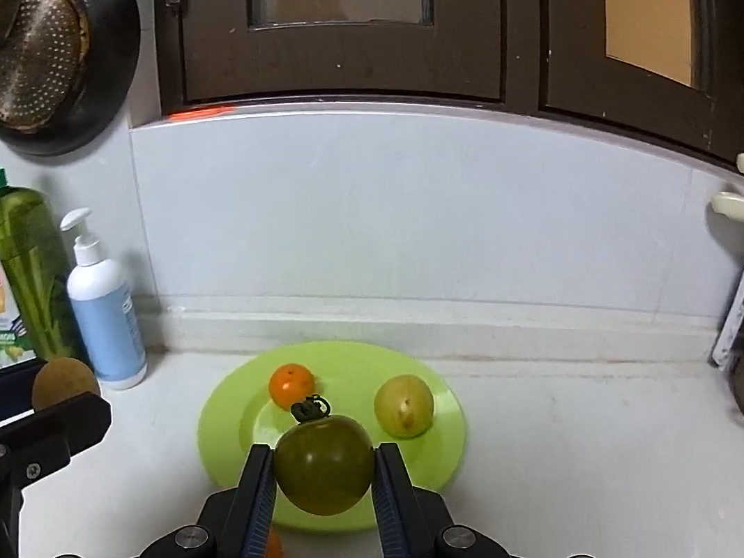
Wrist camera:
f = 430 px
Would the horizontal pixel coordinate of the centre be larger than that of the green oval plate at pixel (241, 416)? yes
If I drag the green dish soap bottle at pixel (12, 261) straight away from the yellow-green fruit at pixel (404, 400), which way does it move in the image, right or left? left
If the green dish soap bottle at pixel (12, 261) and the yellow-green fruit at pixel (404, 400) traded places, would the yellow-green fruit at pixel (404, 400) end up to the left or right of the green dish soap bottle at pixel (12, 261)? left
